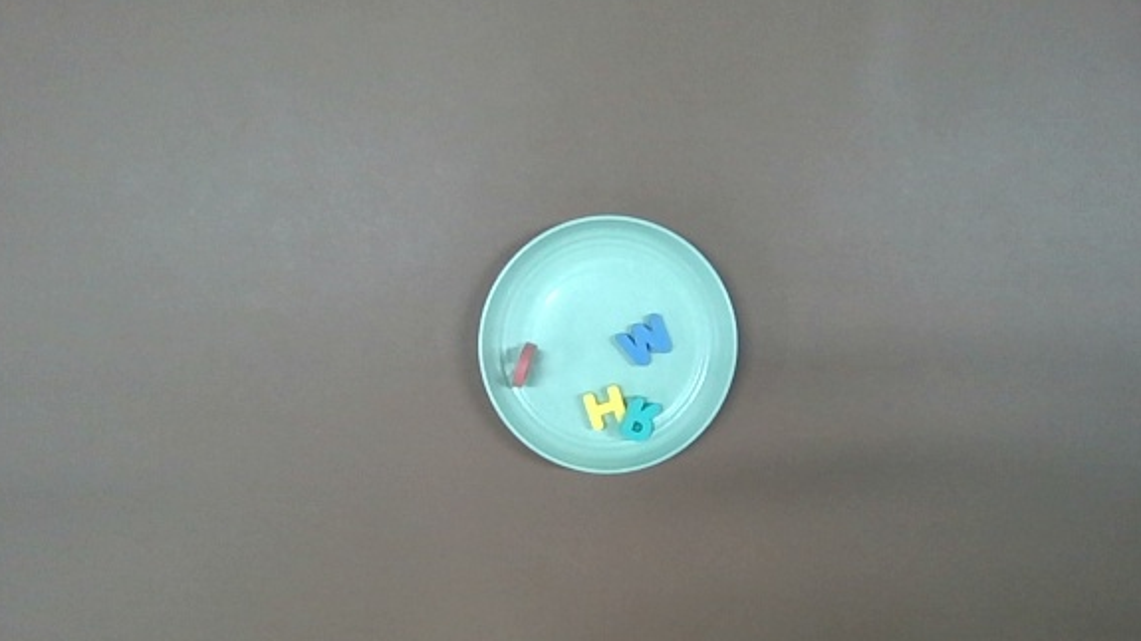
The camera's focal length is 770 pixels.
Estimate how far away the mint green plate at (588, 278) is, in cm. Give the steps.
Real span ≈ 20.0 cm
Opposite edges: (479, 345), (737, 345)
Span in pixels = 737 - 479 = 258 px
Depth = focal length * real span / span in pixels = 770 * 20.0 / 258 = 59.7 cm
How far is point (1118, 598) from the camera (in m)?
0.667
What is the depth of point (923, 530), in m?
0.653
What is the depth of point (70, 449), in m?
0.624
